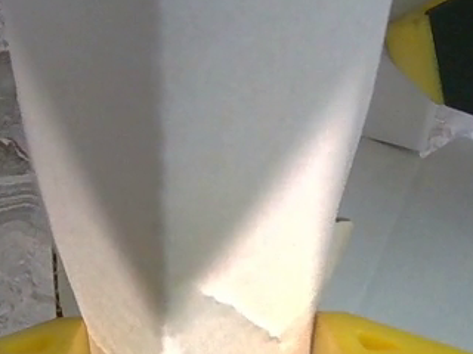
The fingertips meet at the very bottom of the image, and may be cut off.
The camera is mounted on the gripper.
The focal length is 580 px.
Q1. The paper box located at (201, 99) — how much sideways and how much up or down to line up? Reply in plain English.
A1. The horizontal and vertical correction to target the paper box located at (201, 99) is 0.0 cm to the left and 5.0 cm up.

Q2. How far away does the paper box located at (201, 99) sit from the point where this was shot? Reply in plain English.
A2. As far as I can tell, the paper box located at (201, 99) is 5.7 cm from the camera.

